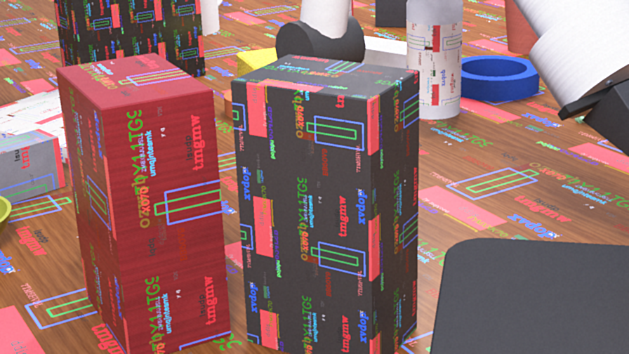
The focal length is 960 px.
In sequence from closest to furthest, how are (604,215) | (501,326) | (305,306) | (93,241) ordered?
1. (501,326)
2. (305,306)
3. (93,241)
4. (604,215)

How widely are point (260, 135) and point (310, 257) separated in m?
0.078

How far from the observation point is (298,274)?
57.6cm

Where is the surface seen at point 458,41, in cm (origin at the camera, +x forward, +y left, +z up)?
(99.0, -14.8, 14.0)

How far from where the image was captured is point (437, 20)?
38.23 inches

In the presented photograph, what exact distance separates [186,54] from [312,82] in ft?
2.140

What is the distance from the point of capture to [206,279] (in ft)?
1.972

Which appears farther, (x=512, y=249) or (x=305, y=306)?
(x=305, y=306)

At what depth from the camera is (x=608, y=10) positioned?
0.590 m

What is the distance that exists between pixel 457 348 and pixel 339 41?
433 millimetres

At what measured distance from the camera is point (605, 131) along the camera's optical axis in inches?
24.00

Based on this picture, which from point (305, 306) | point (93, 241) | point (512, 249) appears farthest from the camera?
point (93, 241)

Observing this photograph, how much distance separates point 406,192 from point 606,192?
1.037 ft

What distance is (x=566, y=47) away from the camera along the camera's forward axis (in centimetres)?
59.3

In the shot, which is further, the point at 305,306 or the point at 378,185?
the point at 305,306

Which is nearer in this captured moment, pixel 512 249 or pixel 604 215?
pixel 512 249

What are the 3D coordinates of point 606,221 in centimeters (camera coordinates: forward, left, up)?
(76.7, -23.3, -3.6)

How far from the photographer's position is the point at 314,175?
0.544 metres

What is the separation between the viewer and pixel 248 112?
0.552 metres

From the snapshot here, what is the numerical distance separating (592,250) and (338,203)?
0.457 feet

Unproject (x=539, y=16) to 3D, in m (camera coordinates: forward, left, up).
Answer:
(0.618, -0.145, 0.103)

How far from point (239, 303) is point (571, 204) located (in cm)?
30.5

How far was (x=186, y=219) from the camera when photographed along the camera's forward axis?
581mm
